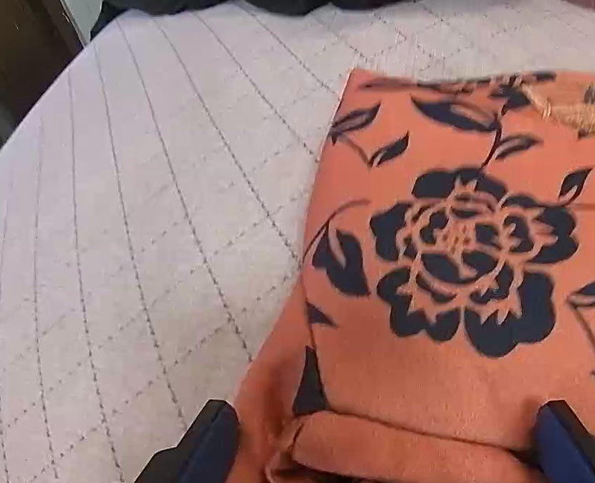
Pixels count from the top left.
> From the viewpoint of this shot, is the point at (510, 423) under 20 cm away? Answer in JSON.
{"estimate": true}
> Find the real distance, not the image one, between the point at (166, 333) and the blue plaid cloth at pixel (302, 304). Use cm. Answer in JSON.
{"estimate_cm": null}
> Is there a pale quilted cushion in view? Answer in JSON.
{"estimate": true}
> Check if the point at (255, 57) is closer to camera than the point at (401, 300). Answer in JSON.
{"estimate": false}
